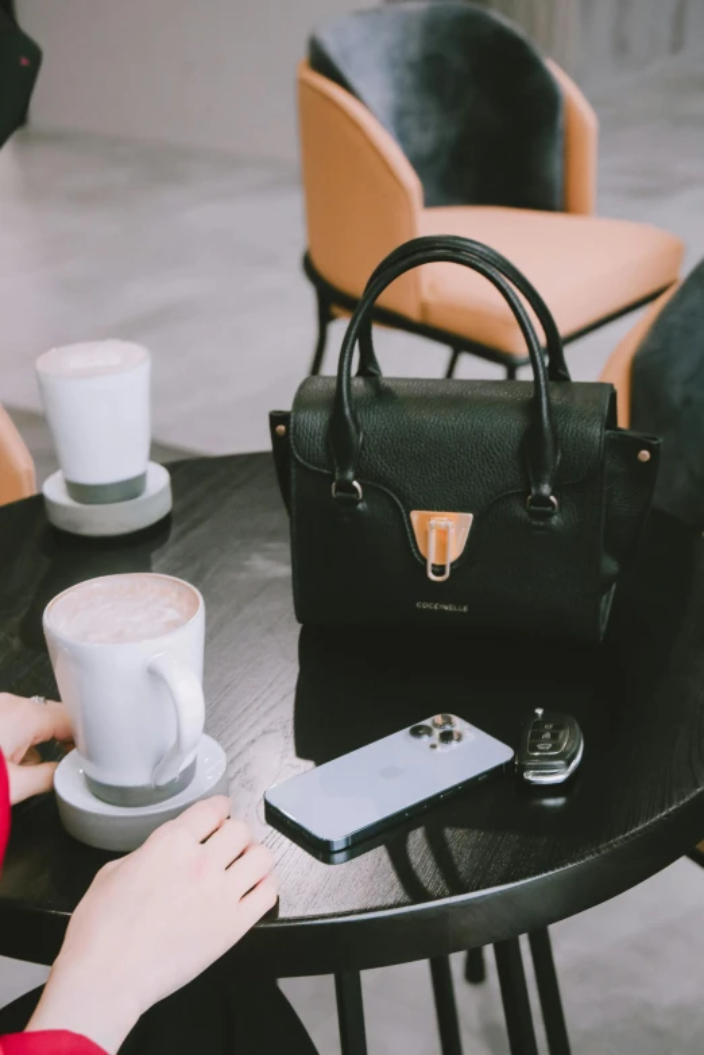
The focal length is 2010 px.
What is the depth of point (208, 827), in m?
1.07
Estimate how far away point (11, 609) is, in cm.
136.5
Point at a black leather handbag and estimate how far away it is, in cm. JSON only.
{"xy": [460, 483], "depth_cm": 127.8}
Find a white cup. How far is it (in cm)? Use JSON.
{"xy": [132, 682], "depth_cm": 105.6}
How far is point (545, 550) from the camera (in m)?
1.28
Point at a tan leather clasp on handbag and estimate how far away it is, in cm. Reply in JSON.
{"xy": [440, 539], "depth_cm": 128.9}
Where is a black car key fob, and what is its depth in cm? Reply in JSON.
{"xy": [549, 748], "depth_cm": 115.0}
